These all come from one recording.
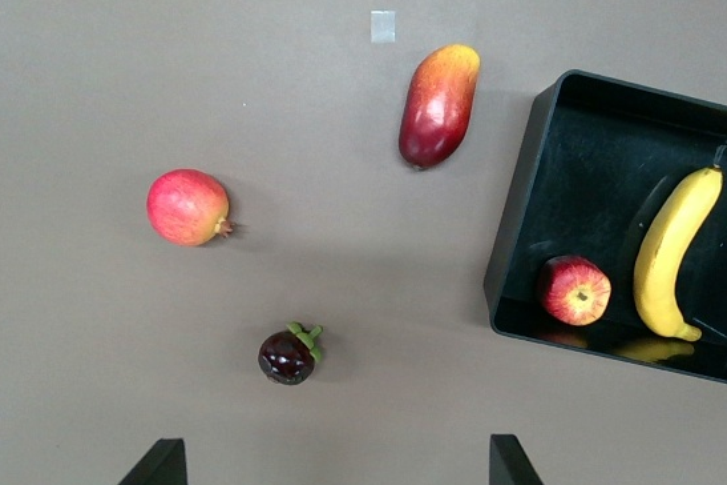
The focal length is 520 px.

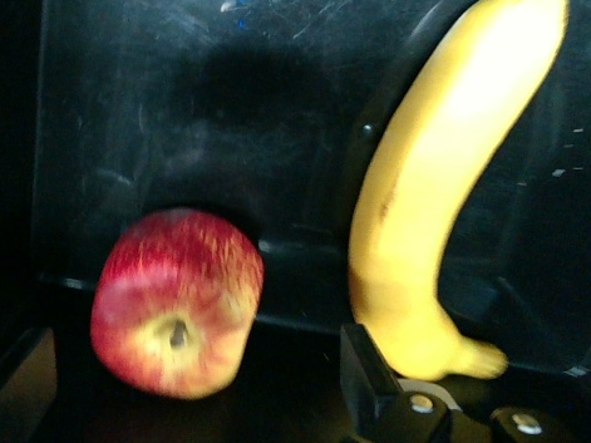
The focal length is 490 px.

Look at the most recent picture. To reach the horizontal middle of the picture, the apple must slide right.
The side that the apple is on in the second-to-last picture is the right.
